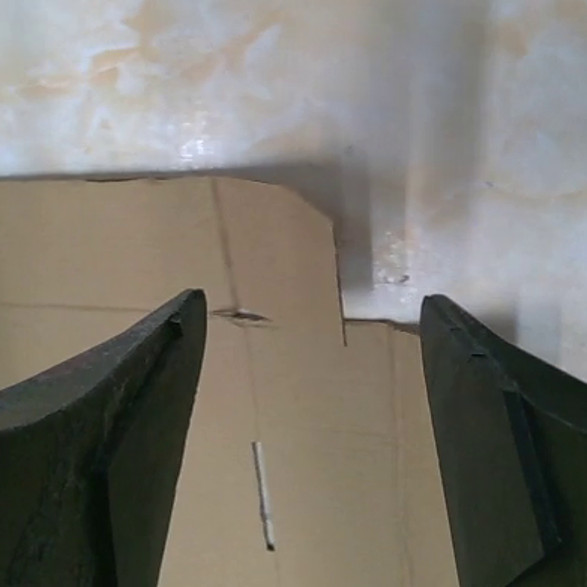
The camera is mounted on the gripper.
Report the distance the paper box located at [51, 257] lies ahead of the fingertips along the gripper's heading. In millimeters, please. 79 millimeters.
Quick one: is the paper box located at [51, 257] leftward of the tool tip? Yes.
